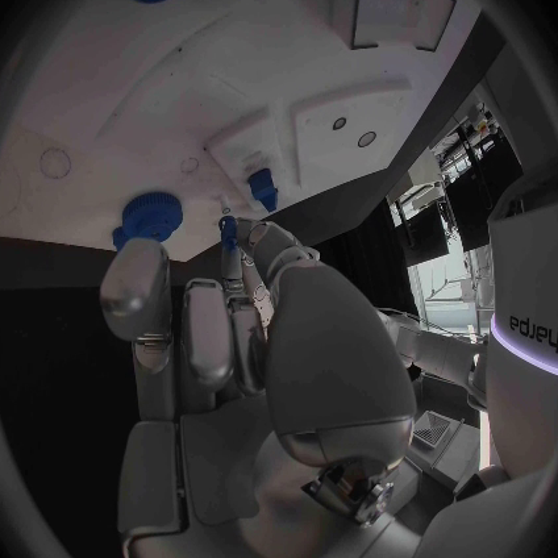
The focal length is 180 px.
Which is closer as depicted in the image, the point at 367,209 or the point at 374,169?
the point at 374,169

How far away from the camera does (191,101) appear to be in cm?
7.8

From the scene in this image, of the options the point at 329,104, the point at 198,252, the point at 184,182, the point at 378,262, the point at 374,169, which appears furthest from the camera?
the point at 378,262

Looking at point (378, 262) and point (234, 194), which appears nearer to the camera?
point (234, 194)

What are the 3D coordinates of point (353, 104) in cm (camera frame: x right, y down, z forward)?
(6.1, -11.2, 11.0)

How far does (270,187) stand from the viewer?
16.0 centimetres

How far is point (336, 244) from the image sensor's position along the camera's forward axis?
4.050ft

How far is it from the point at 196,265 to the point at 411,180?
4.504 feet

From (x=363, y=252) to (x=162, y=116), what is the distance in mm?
1355

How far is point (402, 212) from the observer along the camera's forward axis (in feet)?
3.934

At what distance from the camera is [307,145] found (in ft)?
0.485

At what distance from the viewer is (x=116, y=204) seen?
10.8 centimetres

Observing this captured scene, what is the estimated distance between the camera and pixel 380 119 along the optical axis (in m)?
0.130

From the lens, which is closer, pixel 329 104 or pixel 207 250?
pixel 329 104

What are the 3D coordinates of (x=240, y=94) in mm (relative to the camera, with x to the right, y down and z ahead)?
(-23, -94, 87)

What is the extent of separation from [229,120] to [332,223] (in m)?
0.414

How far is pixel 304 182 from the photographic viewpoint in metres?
0.214

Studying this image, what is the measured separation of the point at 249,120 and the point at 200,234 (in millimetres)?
173

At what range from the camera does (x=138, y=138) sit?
7.7 cm

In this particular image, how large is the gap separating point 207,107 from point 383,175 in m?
0.319

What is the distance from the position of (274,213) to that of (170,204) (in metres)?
0.181

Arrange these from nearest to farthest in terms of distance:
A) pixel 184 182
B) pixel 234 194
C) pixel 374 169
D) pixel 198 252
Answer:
pixel 184 182 → pixel 234 194 → pixel 374 169 → pixel 198 252

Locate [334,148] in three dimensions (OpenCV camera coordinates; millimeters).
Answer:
(59, -109, 161)
